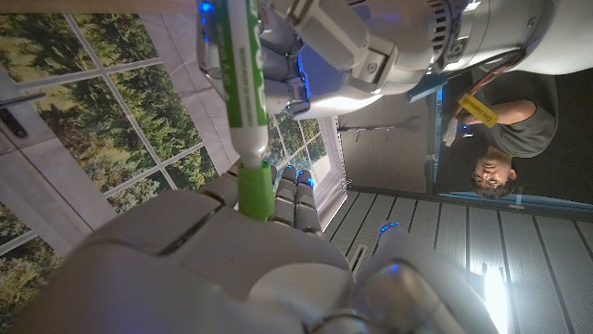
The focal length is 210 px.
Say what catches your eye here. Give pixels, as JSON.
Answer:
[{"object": "marker", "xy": [243, 88]}, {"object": "green cap", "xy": [255, 188]}, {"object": "person", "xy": [505, 149]}]

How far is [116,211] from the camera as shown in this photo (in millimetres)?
440

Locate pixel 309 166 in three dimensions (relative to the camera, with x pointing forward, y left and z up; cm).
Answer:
(99.1, -4.0, 3.5)

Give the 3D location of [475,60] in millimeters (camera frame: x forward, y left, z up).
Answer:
(164, -139, 83)

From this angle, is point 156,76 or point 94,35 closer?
point 94,35

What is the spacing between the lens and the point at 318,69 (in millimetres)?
151

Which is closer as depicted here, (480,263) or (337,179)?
(337,179)

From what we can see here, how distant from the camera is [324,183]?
1.12 m

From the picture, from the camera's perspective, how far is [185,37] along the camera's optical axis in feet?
1.73

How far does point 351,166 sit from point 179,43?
2389 mm

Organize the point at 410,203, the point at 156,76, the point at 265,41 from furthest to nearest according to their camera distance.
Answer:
the point at 410,203 → the point at 156,76 → the point at 265,41

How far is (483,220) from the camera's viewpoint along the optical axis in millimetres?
1822

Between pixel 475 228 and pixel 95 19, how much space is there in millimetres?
2454

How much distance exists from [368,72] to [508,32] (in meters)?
0.14

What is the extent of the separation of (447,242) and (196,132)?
2.02 metres

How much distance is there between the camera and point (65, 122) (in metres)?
0.37

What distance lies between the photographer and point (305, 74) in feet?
0.50

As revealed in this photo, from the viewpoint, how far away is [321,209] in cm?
111.2
